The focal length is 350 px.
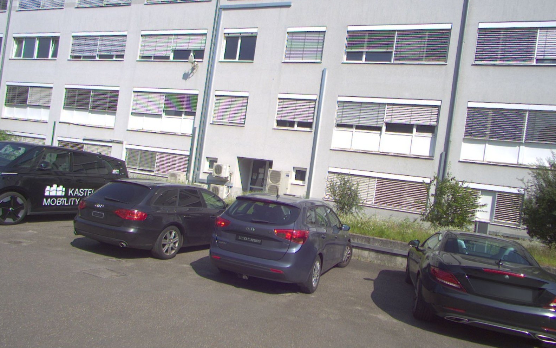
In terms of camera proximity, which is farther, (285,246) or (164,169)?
(164,169)

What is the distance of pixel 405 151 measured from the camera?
47.8 ft

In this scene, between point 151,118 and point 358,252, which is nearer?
point 358,252

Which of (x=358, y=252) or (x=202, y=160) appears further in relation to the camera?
(x=202, y=160)

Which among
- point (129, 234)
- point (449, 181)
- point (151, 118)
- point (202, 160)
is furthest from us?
point (151, 118)

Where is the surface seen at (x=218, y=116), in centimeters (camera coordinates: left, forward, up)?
(296, 1774, 275)

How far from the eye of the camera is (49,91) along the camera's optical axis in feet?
72.7

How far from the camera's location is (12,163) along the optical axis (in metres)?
7.94

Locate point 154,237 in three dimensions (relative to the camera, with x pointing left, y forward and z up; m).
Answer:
(2.21, 6.22, -1.10)

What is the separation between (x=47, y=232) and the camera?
7647 mm

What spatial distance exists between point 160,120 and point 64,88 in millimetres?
7362

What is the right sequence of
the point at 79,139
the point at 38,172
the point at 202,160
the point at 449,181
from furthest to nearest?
the point at 79,139 > the point at 202,160 > the point at 449,181 > the point at 38,172

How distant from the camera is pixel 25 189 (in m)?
8.00

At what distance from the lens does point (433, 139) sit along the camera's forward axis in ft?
46.7

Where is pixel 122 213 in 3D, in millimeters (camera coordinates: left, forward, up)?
(2679, 6019, -657)

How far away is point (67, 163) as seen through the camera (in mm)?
9307

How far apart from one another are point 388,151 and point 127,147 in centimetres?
1390

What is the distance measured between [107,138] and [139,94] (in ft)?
9.95

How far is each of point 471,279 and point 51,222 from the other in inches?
371

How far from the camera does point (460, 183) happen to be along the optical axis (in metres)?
11.8

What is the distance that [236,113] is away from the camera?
57.1 ft

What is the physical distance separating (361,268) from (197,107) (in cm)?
1289

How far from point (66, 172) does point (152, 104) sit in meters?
10.8
